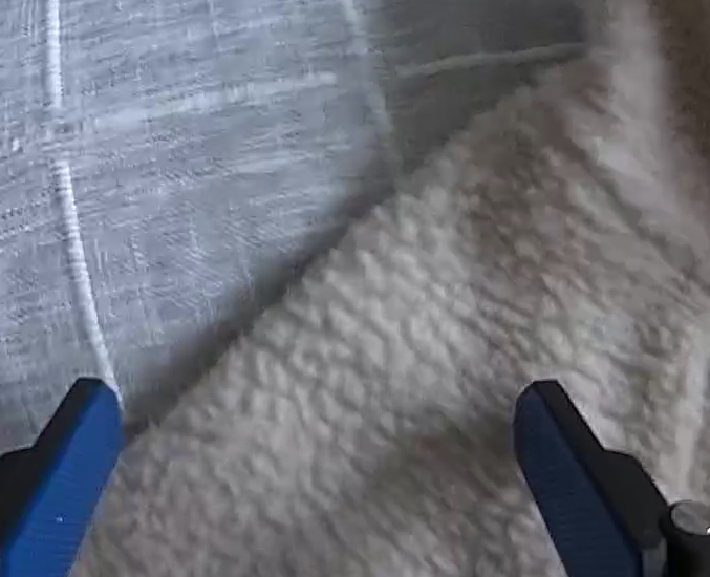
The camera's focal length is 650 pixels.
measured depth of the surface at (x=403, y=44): 13 centimetres
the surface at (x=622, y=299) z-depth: 12 centimetres
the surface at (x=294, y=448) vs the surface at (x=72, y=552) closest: The surface at (x=72, y=552)
